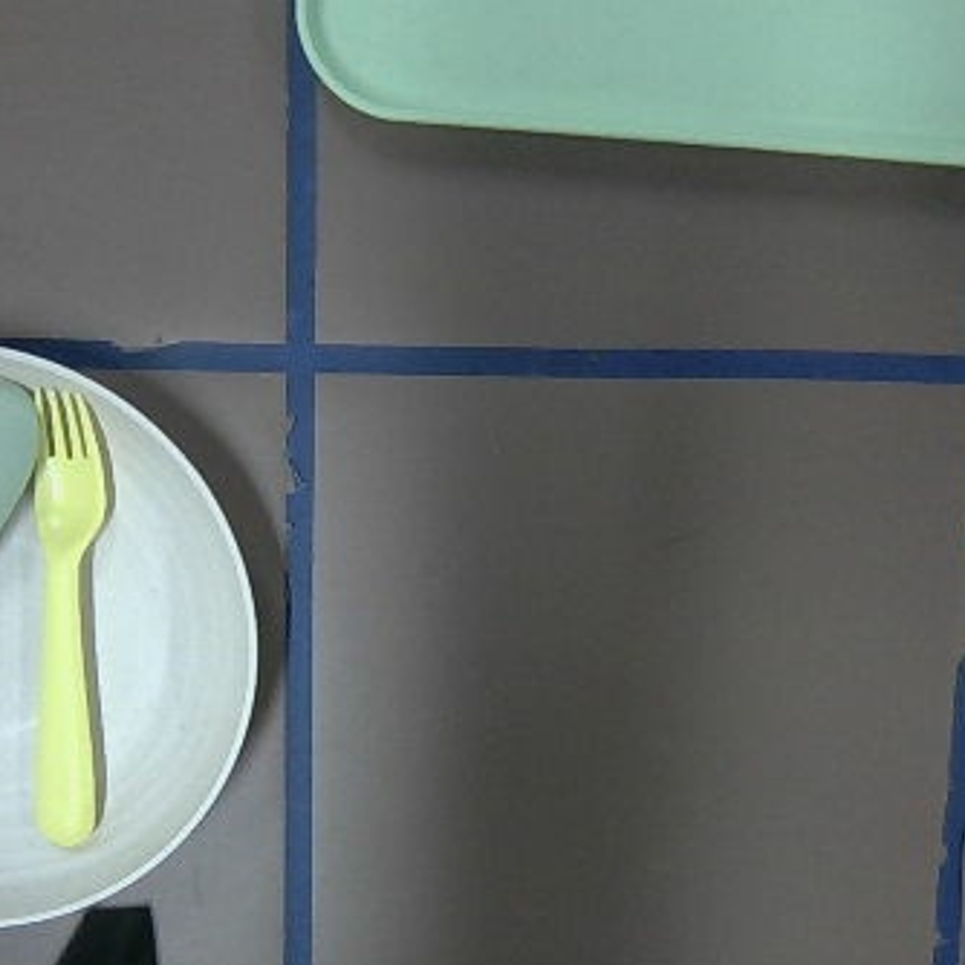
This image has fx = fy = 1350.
how far in front of the tool tip is the fork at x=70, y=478, along the approach
a: 0.303 metres b: 0.631 metres c: 0.145 metres
=> a
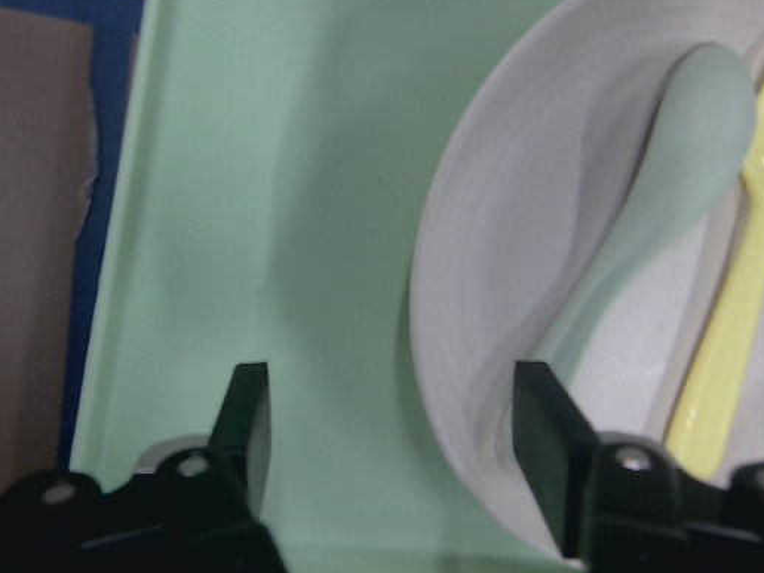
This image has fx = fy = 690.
how far in front of the tool tip is the fork, along the approach
a: 0.041 metres b: 0.080 metres
=> b
